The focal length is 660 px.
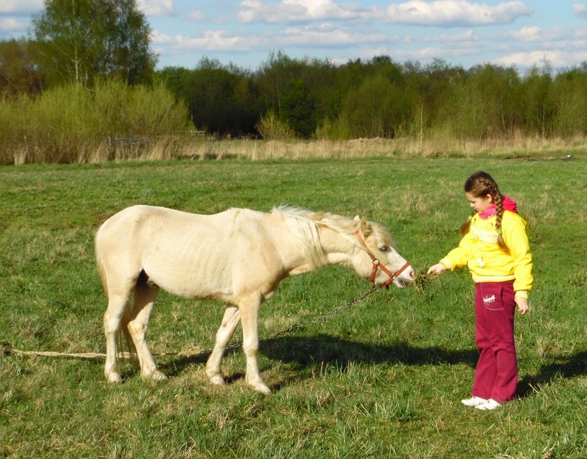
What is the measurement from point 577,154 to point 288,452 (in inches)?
1421

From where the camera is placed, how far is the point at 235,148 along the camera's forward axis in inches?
1524

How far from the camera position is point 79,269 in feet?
35.2

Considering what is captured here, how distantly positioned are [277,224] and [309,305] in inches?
114

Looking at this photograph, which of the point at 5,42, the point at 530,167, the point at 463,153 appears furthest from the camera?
the point at 5,42

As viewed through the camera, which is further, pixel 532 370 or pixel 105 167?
pixel 105 167

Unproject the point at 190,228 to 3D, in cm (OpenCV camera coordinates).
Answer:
(-100, -1, 641)

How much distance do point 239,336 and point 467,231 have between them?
316cm

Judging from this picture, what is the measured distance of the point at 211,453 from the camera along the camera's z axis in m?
4.77

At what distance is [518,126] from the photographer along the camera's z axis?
1857 inches

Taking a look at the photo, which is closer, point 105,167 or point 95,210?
point 95,210

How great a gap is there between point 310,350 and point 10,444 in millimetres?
3423

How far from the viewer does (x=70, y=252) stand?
11.7 m

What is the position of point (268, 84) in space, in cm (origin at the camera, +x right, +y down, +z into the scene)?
(-285, -1627, 7381)

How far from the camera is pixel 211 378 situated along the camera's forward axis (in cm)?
642

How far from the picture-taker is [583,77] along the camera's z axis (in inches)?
1927

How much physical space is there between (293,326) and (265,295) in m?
2.08

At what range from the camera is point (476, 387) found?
19.1 ft

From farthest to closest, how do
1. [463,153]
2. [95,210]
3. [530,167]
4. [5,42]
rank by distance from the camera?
[5,42]
[463,153]
[530,167]
[95,210]

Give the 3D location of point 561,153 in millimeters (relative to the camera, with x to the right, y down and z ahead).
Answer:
(15179, -4283, 37344)

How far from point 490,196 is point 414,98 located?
161 feet

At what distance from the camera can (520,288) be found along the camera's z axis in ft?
17.7

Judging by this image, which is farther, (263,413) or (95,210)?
(95,210)
